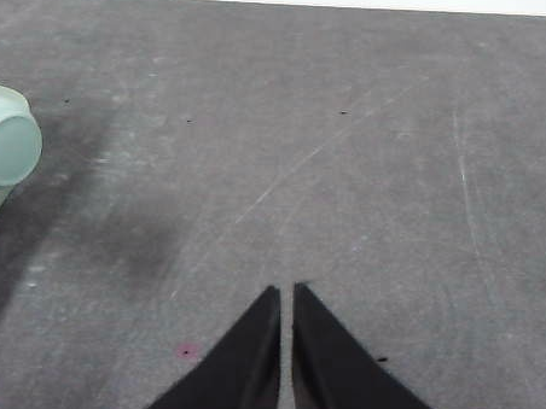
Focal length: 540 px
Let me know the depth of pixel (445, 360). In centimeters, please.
Approx. 25.5 centimeters.
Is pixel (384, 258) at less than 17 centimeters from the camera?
Nope.
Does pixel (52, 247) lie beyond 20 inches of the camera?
Nope.
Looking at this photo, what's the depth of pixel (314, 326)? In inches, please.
Approx. 4.0 inches.
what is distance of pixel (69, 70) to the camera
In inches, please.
Approx. 19.1 inches.
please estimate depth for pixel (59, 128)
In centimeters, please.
Approx. 40.4 centimeters.
